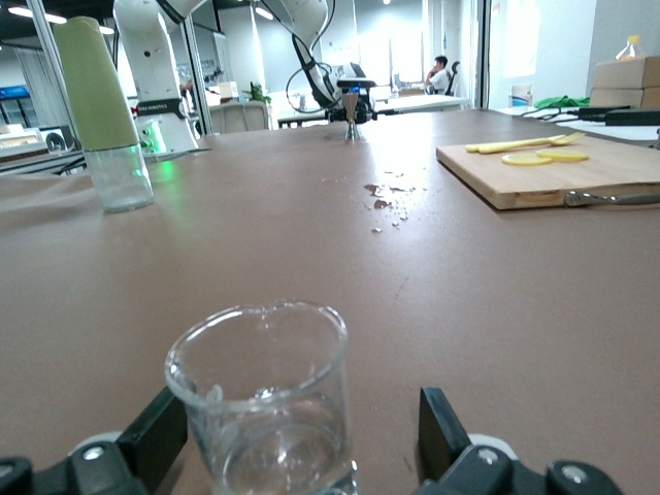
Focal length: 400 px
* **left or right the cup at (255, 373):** left
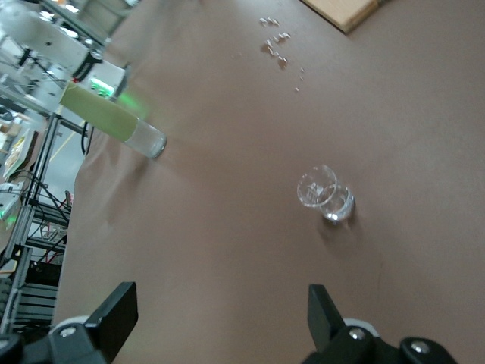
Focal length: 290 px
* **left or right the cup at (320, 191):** right
